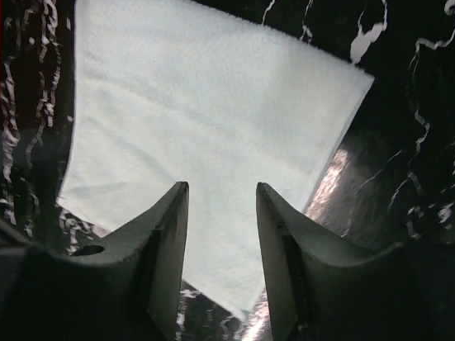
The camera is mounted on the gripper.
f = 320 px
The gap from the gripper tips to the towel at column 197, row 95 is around 13.3 centimetres.
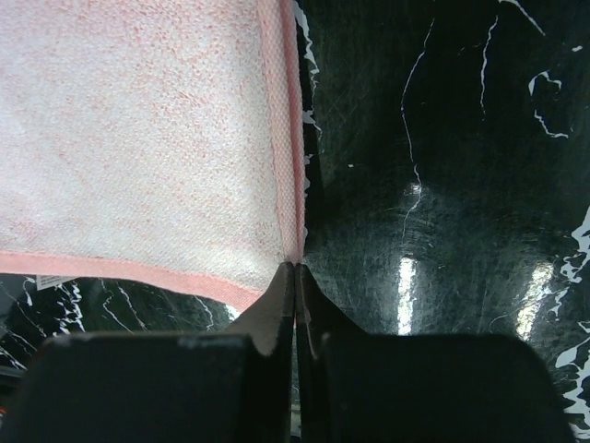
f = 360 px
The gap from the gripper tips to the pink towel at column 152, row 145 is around 7.7 centimetres.
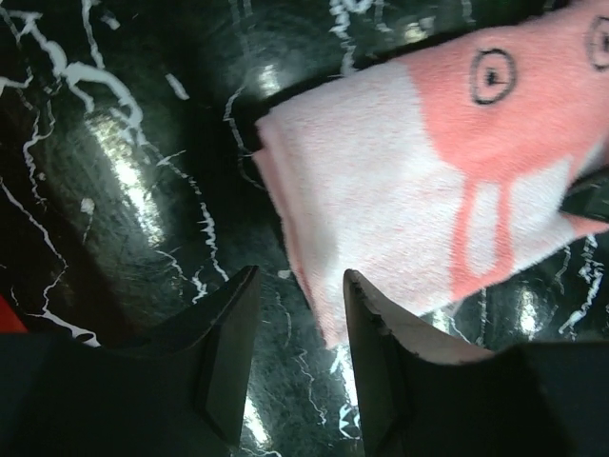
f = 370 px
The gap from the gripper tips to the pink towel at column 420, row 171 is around 6.5 centimetres.
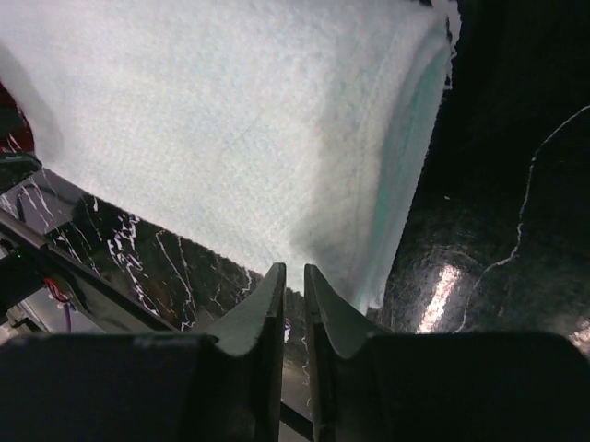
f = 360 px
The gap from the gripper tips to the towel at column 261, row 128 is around 5.9 centimetres.
